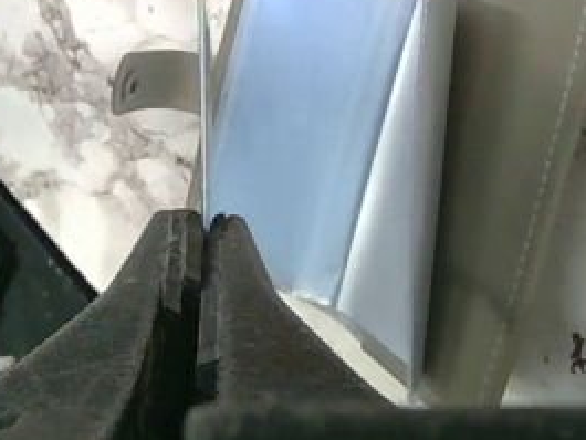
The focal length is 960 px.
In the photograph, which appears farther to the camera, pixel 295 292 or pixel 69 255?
pixel 69 255

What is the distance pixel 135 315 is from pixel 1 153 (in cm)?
36.8

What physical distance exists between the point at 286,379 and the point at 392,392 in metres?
0.186

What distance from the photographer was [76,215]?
1.291ft

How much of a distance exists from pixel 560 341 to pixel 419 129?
0.062 m

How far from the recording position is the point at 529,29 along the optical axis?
229 mm

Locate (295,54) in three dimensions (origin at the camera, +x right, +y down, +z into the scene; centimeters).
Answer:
(0.0, -5.1, 29.0)

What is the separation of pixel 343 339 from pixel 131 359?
0.194 m

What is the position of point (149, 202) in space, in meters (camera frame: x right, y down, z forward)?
(-0.054, -0.007, 0.358)

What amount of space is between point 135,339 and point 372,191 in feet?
0.564

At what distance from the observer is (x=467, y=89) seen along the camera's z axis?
0.241m

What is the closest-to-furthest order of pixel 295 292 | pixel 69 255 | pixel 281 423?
1. pixel 281 423
2. pixel 295 292
3. pixel 69 255

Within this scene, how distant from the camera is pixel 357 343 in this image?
0.276 m

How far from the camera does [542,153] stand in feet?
0.743

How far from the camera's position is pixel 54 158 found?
0.412m

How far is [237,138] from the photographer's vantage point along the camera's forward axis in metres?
0.308

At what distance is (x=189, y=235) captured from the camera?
0.433 ft

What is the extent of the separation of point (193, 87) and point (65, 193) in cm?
9.4

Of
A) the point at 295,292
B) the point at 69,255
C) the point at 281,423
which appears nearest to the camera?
the point at 281,423

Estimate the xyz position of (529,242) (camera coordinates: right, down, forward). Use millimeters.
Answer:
(55, 5, 229)

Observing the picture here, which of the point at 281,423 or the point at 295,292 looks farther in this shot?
the point at 295,292

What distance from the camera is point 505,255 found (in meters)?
0.233
